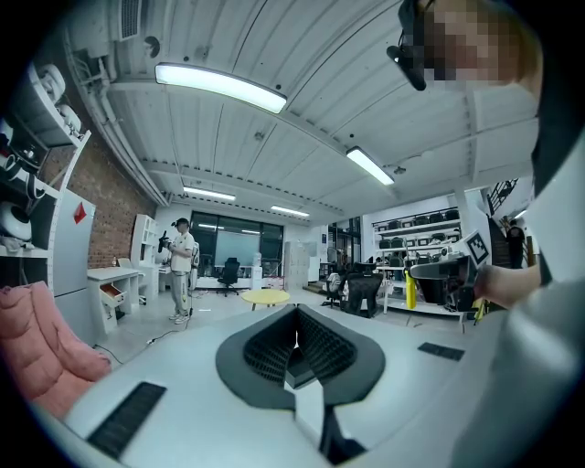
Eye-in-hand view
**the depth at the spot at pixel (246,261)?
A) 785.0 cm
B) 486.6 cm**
B

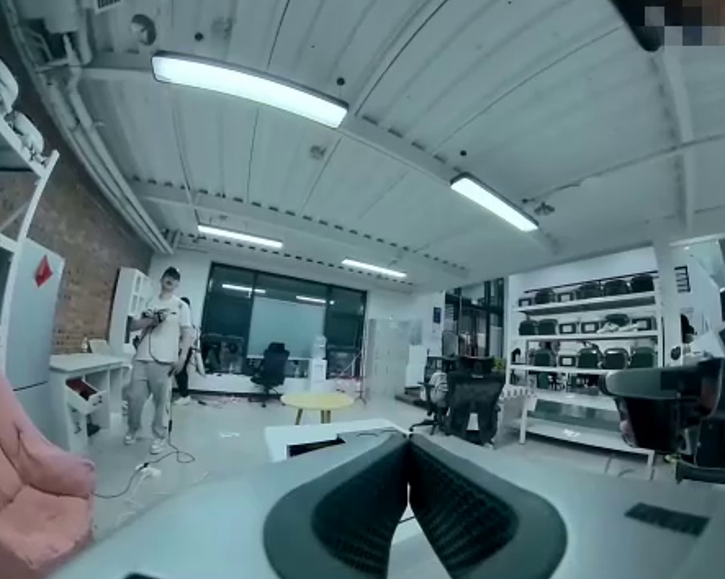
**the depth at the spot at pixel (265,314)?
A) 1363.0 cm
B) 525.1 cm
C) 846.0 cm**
B

